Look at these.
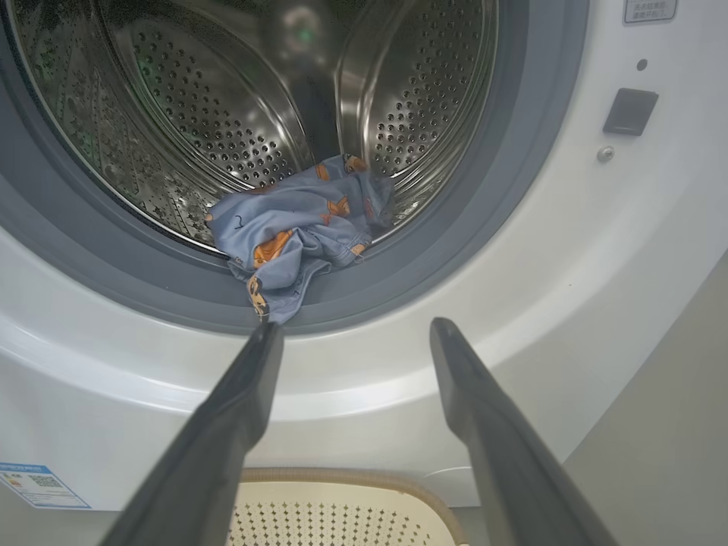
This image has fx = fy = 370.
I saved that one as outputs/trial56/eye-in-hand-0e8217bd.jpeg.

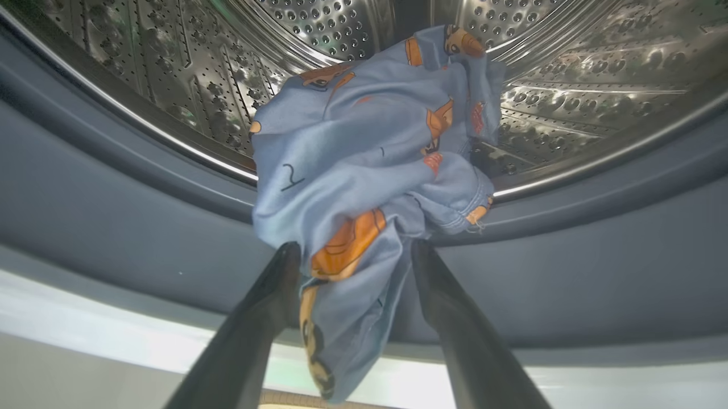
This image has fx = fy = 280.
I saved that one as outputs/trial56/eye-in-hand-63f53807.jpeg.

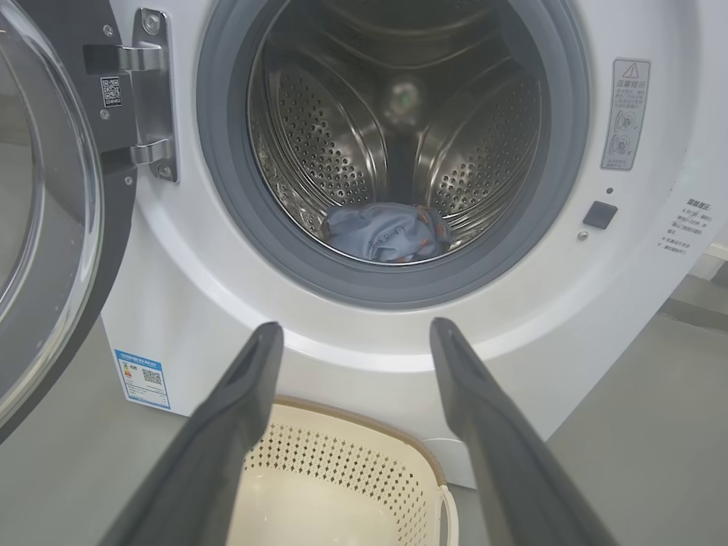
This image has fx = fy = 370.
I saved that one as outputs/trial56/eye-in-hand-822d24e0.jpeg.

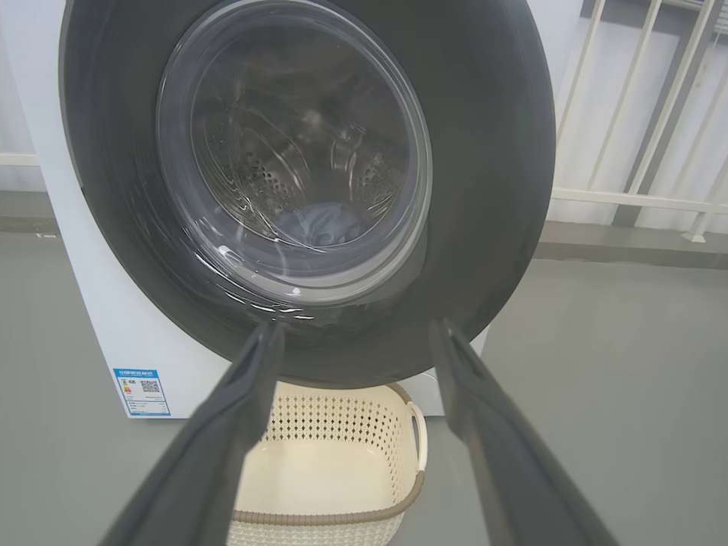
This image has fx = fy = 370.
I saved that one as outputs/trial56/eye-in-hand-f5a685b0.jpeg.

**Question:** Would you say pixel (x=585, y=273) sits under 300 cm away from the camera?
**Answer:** Yep.

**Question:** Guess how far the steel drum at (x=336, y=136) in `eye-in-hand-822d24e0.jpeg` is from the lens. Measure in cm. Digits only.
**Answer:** 60.1

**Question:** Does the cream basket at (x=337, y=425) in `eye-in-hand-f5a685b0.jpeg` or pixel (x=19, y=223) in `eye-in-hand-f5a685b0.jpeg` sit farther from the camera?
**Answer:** pixel (x=19, y=223) in `eye-in-hand-f5a685b0.jpeg`

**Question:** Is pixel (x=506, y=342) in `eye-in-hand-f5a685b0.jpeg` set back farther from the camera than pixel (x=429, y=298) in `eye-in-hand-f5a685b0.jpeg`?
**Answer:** Yep.

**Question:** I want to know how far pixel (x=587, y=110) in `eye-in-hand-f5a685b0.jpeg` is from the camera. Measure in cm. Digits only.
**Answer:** 121.9

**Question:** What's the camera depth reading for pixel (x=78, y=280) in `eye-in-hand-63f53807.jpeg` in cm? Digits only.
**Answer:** 9.4

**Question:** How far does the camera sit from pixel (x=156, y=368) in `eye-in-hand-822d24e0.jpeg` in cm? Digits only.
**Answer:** 46.7

